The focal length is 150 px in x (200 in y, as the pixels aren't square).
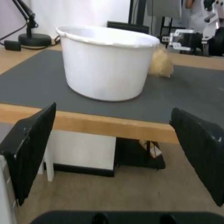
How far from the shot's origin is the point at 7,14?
0.777 meters

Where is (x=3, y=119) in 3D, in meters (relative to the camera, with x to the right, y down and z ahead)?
(-0.211, 0.011, 0.277)

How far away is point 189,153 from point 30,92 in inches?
12.43

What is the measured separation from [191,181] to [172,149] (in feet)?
1.019

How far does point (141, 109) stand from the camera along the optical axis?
31.9cm

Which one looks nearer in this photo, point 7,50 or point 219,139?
point 219,139

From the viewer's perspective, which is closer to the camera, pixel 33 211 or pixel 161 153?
pixel 33 211

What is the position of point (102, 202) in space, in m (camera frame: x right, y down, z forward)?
(-0.066, 0.469, 1.036)

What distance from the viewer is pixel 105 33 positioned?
448mm

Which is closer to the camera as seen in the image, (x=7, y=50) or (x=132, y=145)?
(x=7, y=50)

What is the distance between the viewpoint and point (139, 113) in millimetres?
305

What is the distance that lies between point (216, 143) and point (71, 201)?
107.5 cm

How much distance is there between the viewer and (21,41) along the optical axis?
2.104 ft

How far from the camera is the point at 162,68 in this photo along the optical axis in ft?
1.554

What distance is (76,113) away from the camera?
0.928 ft

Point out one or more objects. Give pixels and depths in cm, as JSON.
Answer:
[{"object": "bowl", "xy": [106, 62], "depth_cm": 27.7}]

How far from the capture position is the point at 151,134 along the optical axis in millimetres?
286

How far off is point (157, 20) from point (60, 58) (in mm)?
2590
